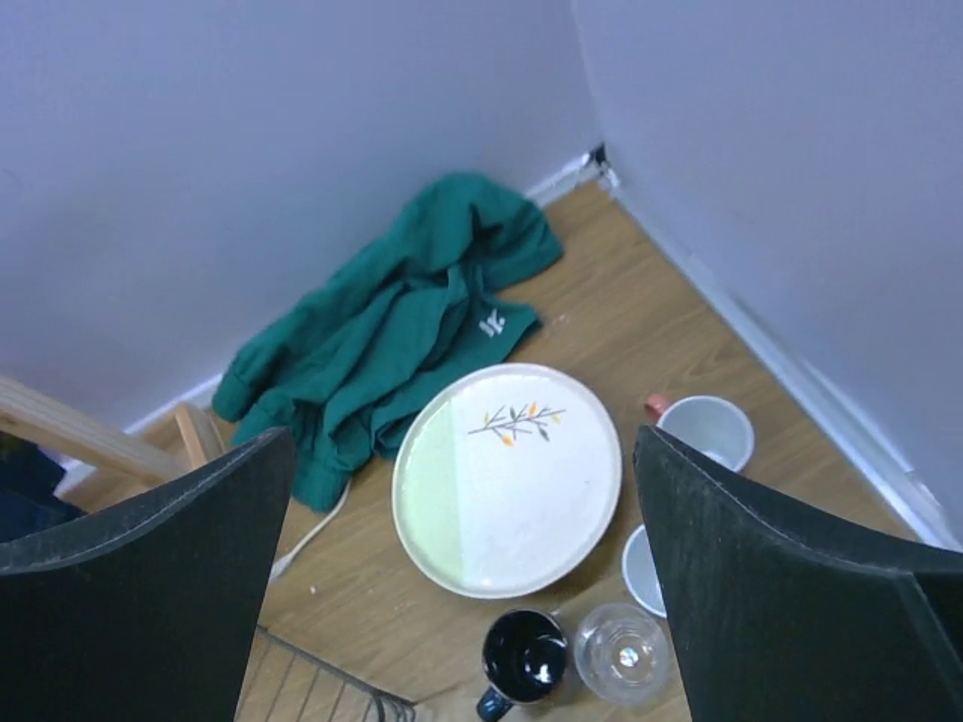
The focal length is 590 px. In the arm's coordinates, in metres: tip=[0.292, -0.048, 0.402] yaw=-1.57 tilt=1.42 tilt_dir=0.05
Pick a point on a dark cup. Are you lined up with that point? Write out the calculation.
Dark cup: pixel (527, 646)
Where the gripper would land if lowered vertically: (641, 627)
Offset right in the image: about -0.079 m
Offset up in the image: about -0.014 m
Image right, in the arm's axes = (cos(yaw), sin(yaw)) = (cos(-1.57), sin(-1.57)) = (0.001, -1.000)
Image up, in the arm's axes = (-sin(yaw), cos(yaw)) = (1.000, 0.001)
Move = offset right * image right + offset up * image up = -0.079 * (0.001, -1.000) + (-0.014) * (1.000, 0.001) = (-0.014, 0.079) m
Goal = tip + move = (0.292, -0.048) + (-0.014, 0.079) = (0.278, 0.031) m
Length of the move = sqrt((-0.014)^2 + 0.079^2) = 0.080 m
Lined up (within 0.02 m)? 0.080 >= 0.02, so no
